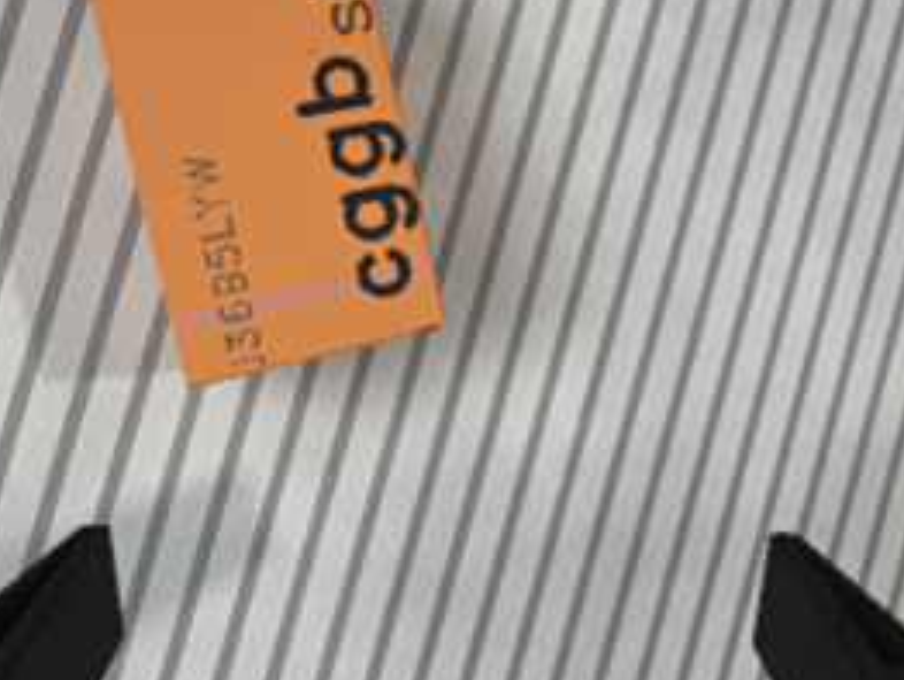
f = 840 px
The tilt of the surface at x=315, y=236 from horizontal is 0 degrees.
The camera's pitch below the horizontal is 76 degrees.
